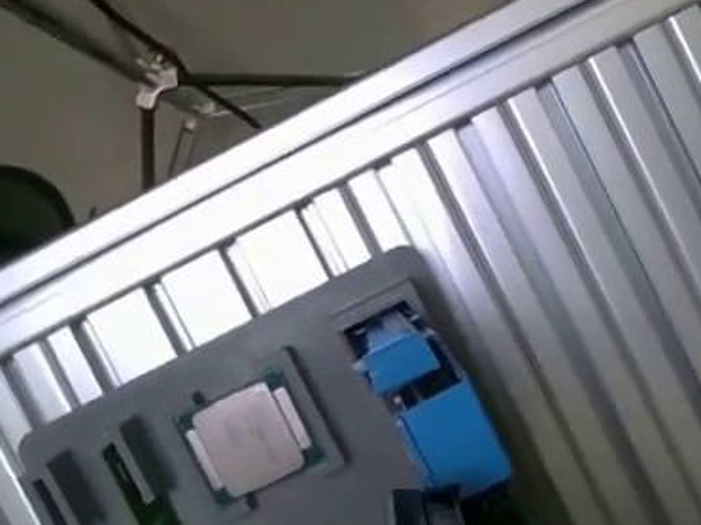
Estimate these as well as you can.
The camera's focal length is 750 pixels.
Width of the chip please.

0.048 meters

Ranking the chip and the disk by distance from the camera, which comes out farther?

the chip

